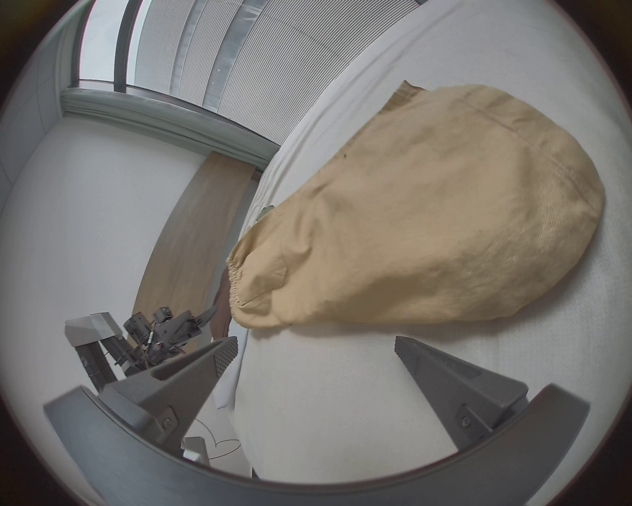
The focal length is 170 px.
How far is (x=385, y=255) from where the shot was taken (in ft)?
0.292

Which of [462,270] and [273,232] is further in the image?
[273,232]

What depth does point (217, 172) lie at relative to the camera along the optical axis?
3.549 ft

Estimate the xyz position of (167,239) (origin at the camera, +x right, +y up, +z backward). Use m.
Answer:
(-0.864, 0.087, -0.806)

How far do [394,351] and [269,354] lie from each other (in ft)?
0.738

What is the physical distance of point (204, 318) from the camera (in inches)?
13.18

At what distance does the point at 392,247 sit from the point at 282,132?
4.368ft

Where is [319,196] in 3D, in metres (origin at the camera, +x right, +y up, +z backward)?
(0.005, 0.077, -0.221)

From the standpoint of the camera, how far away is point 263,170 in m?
1.281

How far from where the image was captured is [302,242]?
0.694 ft

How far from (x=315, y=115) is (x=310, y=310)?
726mm

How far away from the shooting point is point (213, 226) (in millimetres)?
975

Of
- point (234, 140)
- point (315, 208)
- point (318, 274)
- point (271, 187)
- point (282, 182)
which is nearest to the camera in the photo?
point (318, 274)

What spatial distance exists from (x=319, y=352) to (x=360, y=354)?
54mm

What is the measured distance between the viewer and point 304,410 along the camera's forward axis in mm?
144

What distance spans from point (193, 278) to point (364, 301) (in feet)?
3.365

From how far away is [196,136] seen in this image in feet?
3.043

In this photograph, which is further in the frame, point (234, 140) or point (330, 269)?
point (234, 140)

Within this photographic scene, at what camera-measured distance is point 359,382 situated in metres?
0.111

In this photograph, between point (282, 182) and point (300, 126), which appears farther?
point (300, 126)

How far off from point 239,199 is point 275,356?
113.8 centimetres

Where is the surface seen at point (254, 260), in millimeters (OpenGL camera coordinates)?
(-111, -10, -300)

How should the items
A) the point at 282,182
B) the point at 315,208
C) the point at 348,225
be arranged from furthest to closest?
the point at 282,182 > the point at 315,208 > the point at 348,225
